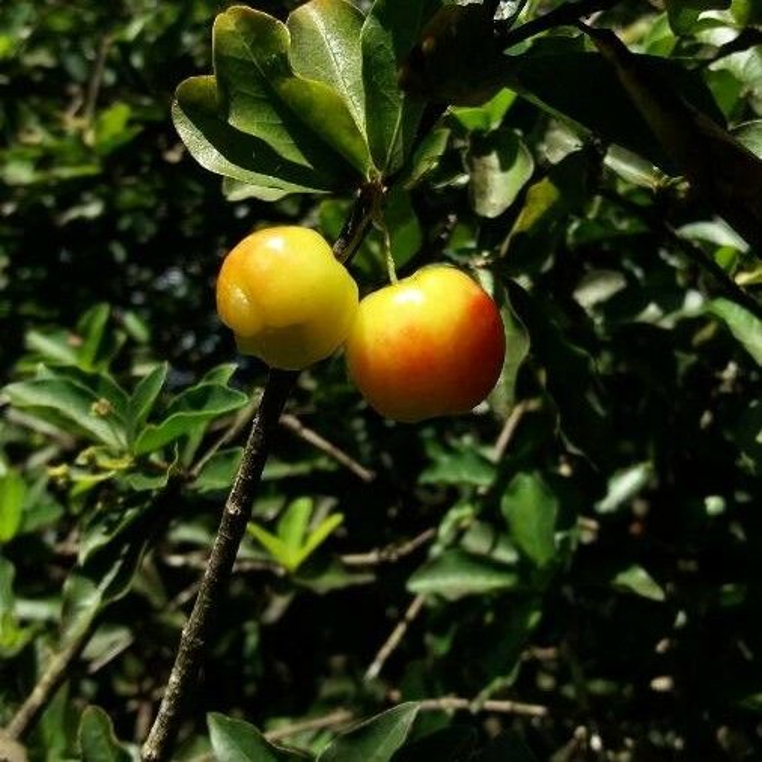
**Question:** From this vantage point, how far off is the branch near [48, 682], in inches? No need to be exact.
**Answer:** It's about 11 inches away.

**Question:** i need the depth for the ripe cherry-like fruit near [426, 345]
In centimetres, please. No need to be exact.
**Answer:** About 19 centimetres.

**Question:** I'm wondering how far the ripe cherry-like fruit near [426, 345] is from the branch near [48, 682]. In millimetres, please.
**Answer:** They're about 130 millimetres apart.

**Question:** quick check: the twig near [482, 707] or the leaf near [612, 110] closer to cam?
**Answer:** That would be the leaf.

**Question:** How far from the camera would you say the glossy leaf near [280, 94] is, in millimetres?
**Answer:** The glossy leaf near [280, 94] sits about 197 millimetres away.

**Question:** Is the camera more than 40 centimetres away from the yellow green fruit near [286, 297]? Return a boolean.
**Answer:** False

